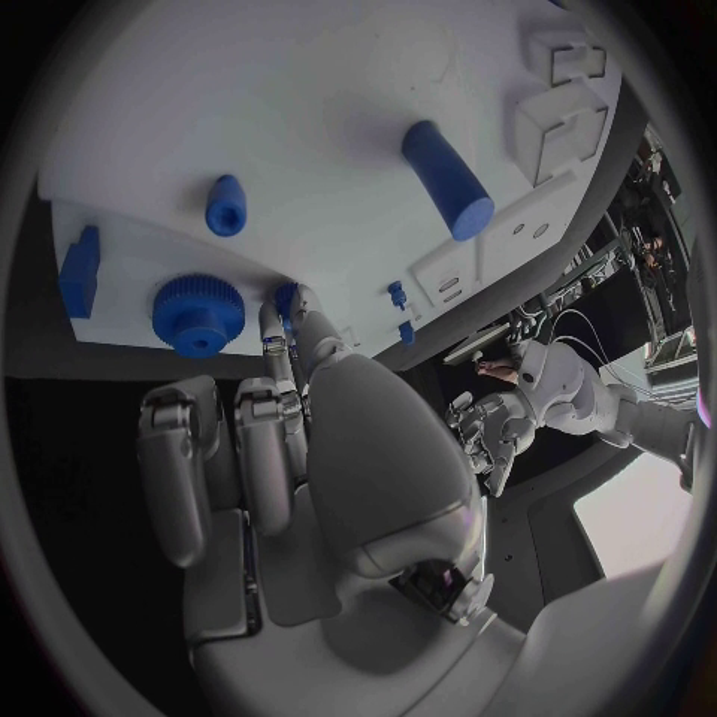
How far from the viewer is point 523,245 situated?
0.556ft

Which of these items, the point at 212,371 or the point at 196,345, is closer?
the point at 196,345

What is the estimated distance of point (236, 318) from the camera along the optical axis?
4.64 inches

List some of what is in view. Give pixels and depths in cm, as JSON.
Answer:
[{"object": "blue gear", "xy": [197, 314], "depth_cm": 9.4}]

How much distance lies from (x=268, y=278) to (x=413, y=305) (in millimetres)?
168

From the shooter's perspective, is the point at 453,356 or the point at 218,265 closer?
the point at 218,265

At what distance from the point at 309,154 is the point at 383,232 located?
0.209 ft

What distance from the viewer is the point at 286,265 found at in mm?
105

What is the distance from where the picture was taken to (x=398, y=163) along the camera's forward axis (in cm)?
6.8

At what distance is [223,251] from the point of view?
82 mm

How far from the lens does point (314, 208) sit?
7.8 cm

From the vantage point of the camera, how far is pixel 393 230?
4.41 inches

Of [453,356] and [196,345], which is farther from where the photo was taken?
[453,356]

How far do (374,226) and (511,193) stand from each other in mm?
120

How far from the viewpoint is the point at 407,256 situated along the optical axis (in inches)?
5.75

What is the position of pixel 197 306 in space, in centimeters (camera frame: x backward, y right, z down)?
(-9.3, -9.0, -2.4)

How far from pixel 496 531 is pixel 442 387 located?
5.565 ft

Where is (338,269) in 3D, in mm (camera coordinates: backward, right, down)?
(-130, -10, -49)
